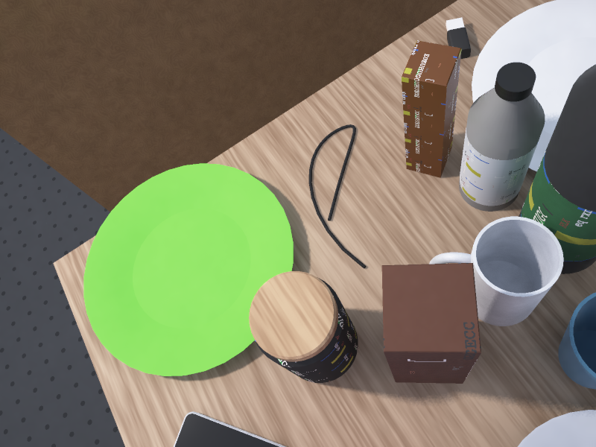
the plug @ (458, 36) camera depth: 668 mm
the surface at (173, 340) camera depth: 599 mm
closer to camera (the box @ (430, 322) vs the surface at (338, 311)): the box @ (430, 322)
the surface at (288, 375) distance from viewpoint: 564 mm
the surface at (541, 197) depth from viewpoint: 453 mm
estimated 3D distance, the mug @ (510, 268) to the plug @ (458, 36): 309 mm
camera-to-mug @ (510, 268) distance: 554 mm
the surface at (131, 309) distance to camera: 627 mm
